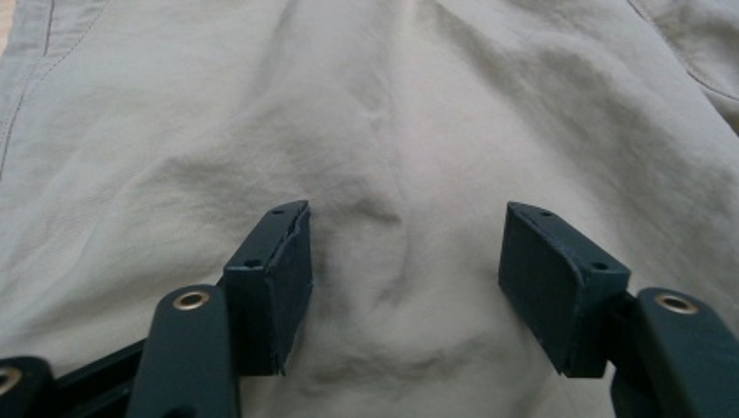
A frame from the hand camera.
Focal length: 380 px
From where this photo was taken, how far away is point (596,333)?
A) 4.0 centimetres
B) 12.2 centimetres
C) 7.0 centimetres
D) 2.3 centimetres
C
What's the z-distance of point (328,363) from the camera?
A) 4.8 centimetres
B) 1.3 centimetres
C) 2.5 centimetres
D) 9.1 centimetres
D
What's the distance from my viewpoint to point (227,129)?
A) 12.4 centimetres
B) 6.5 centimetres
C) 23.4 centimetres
A
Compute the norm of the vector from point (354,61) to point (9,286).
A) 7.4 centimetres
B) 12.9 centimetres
B
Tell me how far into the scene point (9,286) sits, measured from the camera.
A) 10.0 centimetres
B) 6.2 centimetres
A
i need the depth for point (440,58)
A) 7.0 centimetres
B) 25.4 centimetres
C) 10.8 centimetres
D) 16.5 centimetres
D
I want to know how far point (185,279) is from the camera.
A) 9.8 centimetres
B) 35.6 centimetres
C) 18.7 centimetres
A
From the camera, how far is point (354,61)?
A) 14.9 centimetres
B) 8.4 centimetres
A
